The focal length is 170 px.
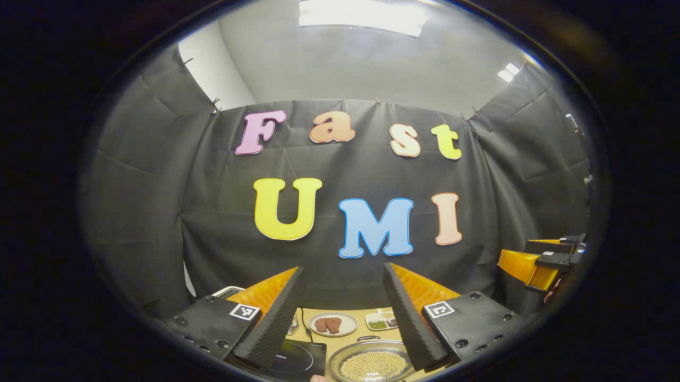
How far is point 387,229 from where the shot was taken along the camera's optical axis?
2.588 feet

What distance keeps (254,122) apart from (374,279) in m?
1.289

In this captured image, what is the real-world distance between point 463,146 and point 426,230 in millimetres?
777

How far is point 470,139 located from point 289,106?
1.378 m

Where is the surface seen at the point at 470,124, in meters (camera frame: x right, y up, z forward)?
(1.123, 0.680, 1.010)

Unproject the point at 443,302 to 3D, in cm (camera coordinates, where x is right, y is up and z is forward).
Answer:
(6.4, -7.6, 6.9)

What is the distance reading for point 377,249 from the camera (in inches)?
30.19

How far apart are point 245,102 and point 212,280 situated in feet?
9.184

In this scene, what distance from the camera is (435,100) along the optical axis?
203.7 cm

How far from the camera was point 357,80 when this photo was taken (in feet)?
6.493

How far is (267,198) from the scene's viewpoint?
801mm

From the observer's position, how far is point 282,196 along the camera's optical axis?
819mm

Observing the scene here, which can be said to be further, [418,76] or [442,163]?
[418,76]

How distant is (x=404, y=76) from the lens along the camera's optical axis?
1739 millimetres

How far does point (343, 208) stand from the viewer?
810 mm

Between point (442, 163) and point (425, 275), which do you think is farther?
point (442, 163)
